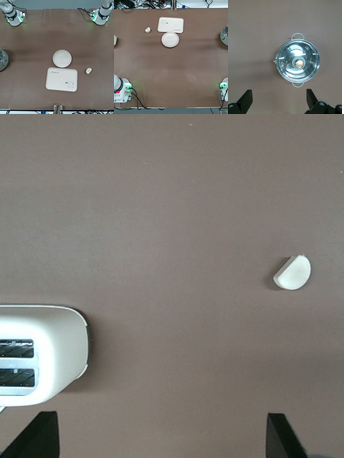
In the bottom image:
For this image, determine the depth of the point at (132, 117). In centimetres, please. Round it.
~64 cm

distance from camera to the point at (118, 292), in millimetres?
~646 mm

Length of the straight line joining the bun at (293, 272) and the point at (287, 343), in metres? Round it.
~0.13 m

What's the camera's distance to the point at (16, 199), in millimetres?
~652 mm

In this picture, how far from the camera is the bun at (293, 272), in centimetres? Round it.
~59 cm

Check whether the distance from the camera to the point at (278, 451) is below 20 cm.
yes

